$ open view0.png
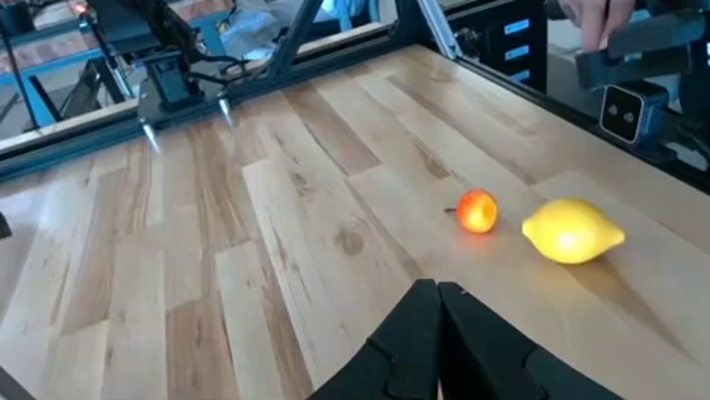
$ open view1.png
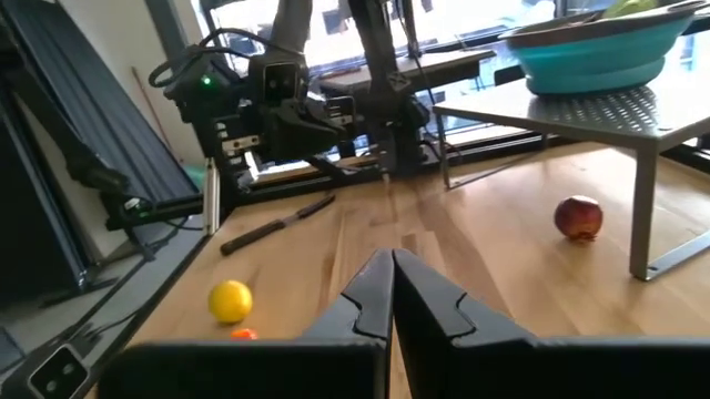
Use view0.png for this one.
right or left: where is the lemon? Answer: right
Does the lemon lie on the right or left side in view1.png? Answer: left
